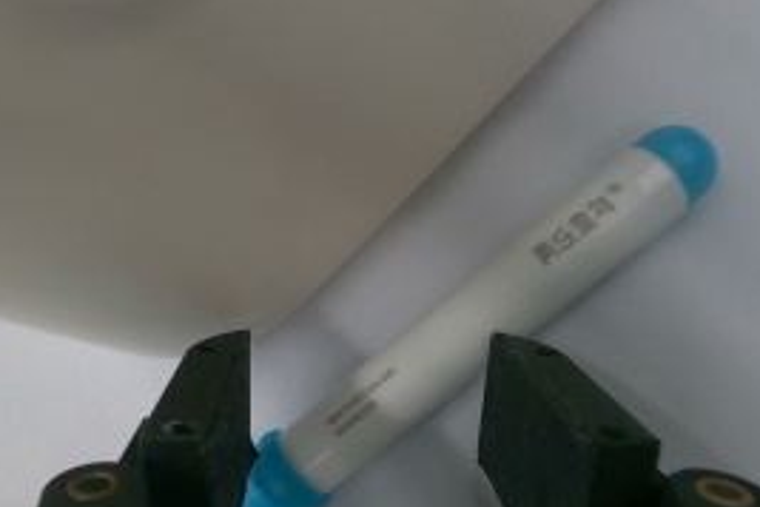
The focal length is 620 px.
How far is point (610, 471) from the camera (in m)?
0.066
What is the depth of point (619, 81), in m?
0.121
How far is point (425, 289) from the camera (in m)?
0.125
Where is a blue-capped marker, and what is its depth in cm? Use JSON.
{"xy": [656, 180], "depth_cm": 10.4}
